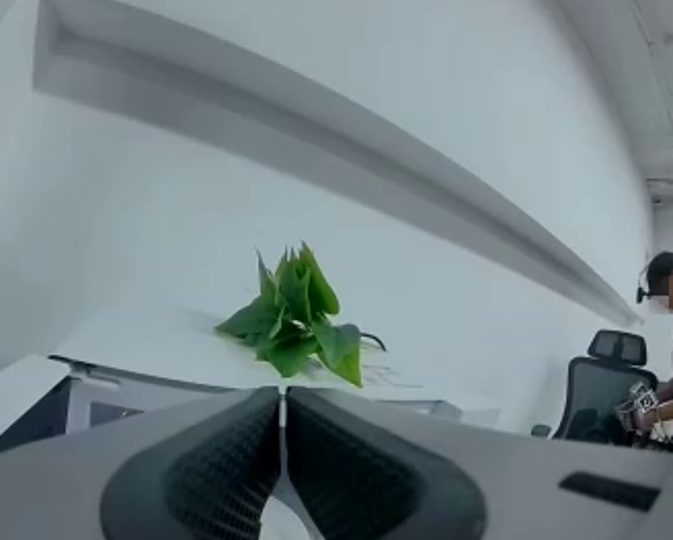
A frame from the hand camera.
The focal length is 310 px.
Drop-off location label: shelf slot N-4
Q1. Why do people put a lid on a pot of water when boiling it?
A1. A lid traps heat so the water boils faster.

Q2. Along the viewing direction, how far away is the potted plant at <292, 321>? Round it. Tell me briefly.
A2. Looks like 31 cm.

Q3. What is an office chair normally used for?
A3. It is used for sitting at a desk while working.

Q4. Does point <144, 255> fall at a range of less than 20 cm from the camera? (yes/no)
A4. no

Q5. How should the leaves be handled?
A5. Gently, without crushing or tearing them.

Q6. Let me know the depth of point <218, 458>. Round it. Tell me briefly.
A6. 7 cm.

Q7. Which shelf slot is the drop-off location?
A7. The drop-off location is shelf slot N-4.

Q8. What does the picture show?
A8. A gripper's dark jaws are in front of a bunch of green leaves on a white surface, with an office chair and part of a person off to the right.

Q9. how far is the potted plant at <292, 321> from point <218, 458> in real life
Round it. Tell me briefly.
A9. Around 24 cm, point to point.

